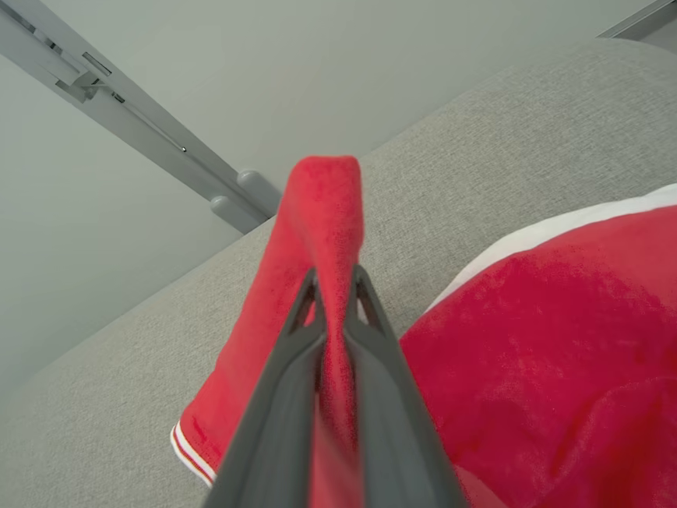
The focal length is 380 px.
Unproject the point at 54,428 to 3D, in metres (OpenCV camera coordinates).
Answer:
(-0.224, 0.138, 0.289)

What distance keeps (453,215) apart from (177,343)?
20.4cm

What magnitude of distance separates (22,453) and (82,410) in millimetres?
75

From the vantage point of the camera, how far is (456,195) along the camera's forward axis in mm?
223

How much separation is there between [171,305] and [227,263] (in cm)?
5.5

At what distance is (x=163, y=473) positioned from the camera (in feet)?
0.74

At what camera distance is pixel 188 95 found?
47.9cm

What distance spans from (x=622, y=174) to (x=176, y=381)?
28.3 centimetres

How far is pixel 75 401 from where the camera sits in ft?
0.96

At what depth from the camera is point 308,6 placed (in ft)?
1.45

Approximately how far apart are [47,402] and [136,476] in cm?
14.4

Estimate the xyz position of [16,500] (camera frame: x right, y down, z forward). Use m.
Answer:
(-0.245, 0.189, 0.274)

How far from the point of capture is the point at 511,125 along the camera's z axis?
0.23 m

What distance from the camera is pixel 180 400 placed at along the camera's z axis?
244mm

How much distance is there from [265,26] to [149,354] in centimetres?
38.8

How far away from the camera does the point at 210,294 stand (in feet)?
0.90

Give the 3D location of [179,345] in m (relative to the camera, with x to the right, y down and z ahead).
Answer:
(-0.111, 0.064, 0.265)

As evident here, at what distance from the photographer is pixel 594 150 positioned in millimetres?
205
